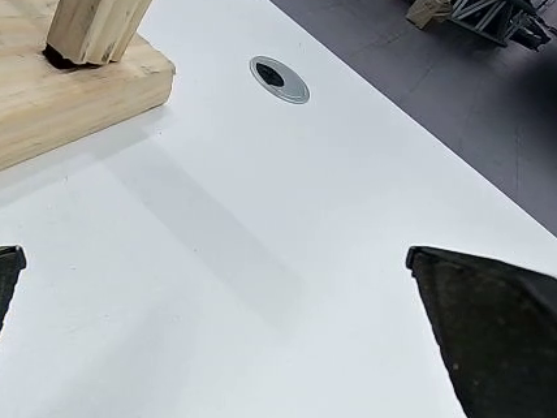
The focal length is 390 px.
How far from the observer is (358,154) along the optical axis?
0.373 m

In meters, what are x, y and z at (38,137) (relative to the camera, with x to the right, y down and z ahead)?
(-0.125, -0.038, 0.193)

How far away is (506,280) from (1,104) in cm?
20.5

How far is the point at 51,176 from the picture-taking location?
7.73 inches

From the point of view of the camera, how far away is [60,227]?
0.181 meters

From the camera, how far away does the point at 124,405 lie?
0.478ft

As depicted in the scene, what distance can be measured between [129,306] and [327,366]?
0.107m

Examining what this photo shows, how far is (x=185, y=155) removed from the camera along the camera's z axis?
0.845 feet

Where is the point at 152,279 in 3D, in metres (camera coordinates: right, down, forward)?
(-0.062, 0.035, 0.188)

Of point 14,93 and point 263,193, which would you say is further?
point 263,193

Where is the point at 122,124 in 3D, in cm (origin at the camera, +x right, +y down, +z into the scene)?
(-10.0, -5.5, 24.7)

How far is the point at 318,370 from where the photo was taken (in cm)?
20.3

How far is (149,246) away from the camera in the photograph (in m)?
0.199

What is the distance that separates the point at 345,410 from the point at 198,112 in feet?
0.716

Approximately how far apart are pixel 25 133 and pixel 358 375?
0.697ft

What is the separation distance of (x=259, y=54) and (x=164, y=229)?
0.248 metres

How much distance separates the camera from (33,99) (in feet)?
0.605

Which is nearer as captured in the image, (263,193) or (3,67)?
(3,67)

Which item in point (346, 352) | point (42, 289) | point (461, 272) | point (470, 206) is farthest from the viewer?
point (470, 206)

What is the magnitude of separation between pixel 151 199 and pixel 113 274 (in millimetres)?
55

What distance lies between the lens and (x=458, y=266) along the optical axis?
3.33 inches

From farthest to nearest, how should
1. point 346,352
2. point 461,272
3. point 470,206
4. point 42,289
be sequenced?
point 470,206 → point 346,352 → point 42,289 → point 461,272

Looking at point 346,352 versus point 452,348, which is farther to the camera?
point 346,352
